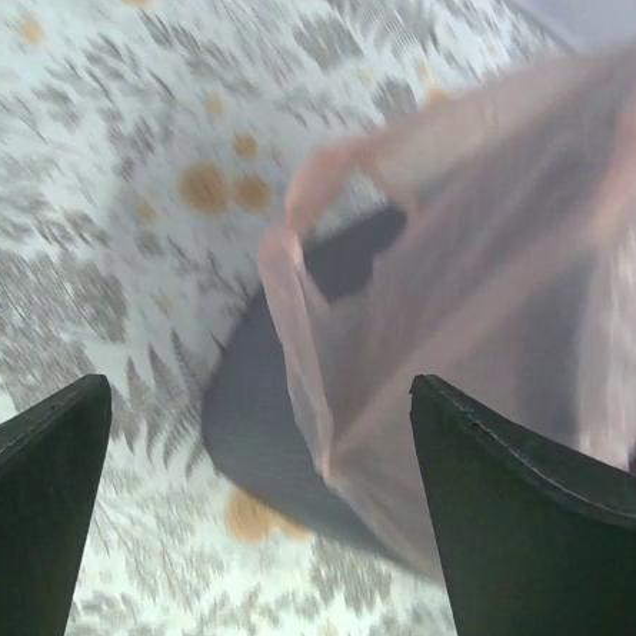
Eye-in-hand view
1. From the tips of the fingers, how far forward along the approach axis is the trash bag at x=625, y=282, in centimeters? No need to be exact. Reply in plain English.
Measured along the approach axis, the fingertips are short of the trash bag by 4 cm.
2. On which side, left or right, of the fingers is the trash bag? Reply in plain English.
Horizontally, the trash bag is offset from the gripper to the right.
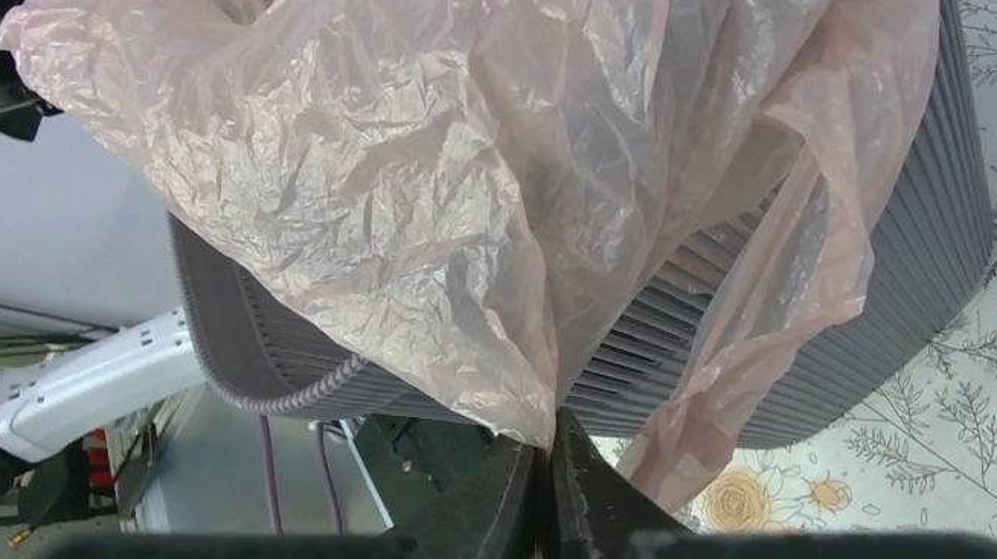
3. From the tips of the fingers, how far forward along the approach axis is the trash bag at x=448, y=139, in centimeters? No need to be exact. Reply in plain English.
Measured along the approach axis, the fingertips are short of the trash bag at x=448, y=139 by 3 cm.
4. On which side, left or right, of the fingers is the trash bag at x=448, y=139? Reply in plain English.
Horizontally, the trash bag at x=448, y=139 is offset from the gripper to the left.
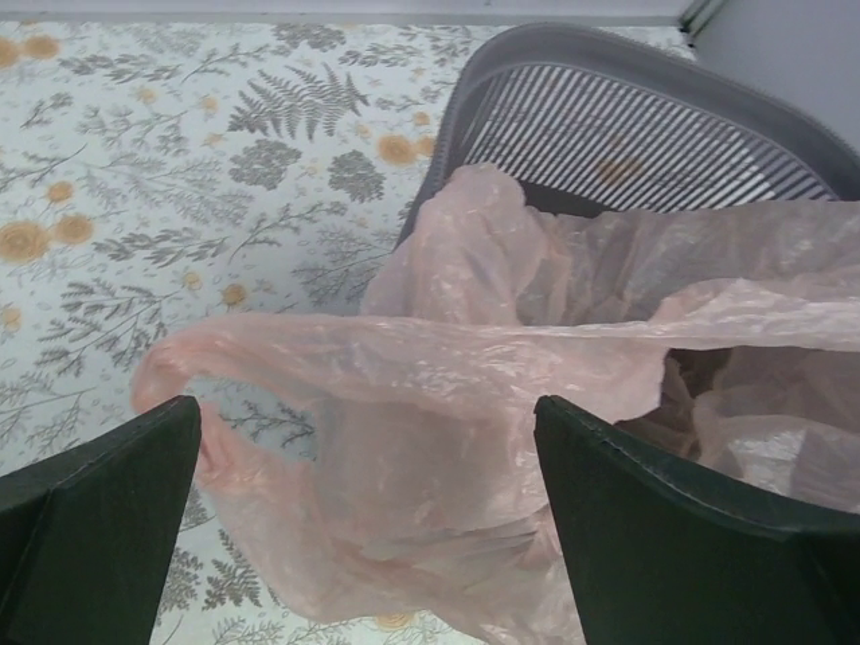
5. From the tips of the fingers, how far forward along the approach axis is the trash bag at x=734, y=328, in centimeters? No need to be exact. Reply in plain English.
Measured along the approach axis, the fingertips are short of the trash bag by 4 cm.
6. On which side, left or right, of the fingers is the trash bag? Reply in plain English.
Horizontally, the trash bag is offset from the gripper to the right.
